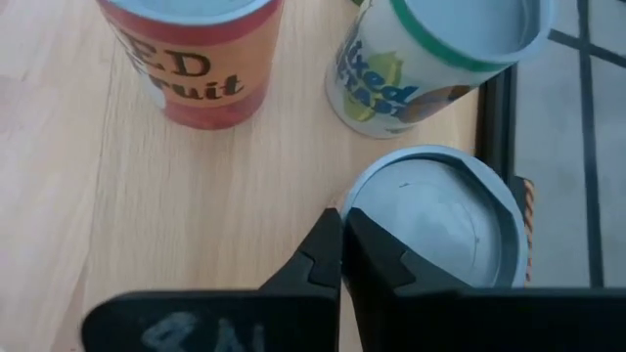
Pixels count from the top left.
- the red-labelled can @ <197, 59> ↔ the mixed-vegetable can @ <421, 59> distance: 3.0 inches.
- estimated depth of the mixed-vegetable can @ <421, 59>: 4.3 inches.
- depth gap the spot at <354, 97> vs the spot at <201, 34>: 2.6 inches.
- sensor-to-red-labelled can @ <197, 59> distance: 3.9 inches.
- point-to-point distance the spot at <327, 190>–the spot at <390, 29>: 3.3 inches.
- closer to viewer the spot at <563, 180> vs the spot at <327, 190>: The spot at <327, 190>.
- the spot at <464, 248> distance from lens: 4.6 inches.
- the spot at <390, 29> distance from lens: 4.4 inches.
